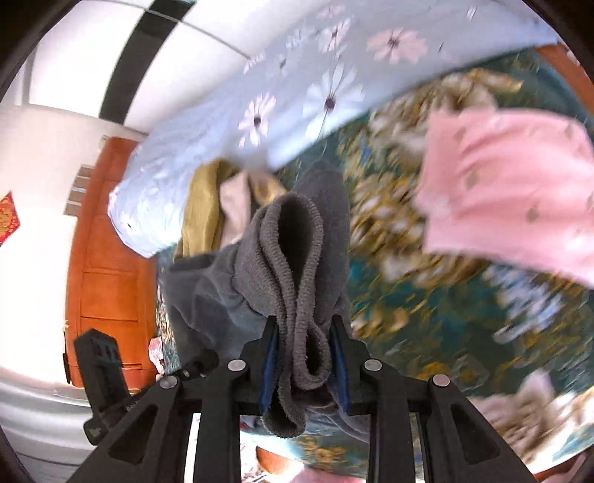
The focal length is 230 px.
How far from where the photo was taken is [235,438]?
50 mm

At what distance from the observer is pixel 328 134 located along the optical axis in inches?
17.19

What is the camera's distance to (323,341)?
0.330ft

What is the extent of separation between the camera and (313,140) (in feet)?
1.511

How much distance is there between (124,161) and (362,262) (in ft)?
5.894

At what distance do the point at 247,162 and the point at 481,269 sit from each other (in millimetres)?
585

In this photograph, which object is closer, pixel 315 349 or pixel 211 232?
pixel 315 349

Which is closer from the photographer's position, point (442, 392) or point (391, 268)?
point (442, 392)

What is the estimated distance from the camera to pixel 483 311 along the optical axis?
21.4 cm

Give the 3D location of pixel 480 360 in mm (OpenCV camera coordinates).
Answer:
(236, 126, 202)

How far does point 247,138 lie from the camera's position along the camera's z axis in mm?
587

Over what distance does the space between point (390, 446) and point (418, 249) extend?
0.292 m

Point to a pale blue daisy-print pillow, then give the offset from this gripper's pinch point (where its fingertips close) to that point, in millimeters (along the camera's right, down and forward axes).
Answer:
(281, 100), offset (-43, -476, 373)

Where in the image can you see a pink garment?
[512,189]

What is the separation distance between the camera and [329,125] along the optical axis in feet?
1.377

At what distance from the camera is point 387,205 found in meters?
0.329

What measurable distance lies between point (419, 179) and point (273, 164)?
363 mm

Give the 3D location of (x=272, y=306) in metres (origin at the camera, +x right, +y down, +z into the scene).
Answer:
(-0.013, 0.022, 0.113)

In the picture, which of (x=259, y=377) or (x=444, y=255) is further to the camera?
(x=444, y=255)

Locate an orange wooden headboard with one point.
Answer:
(108, 268)
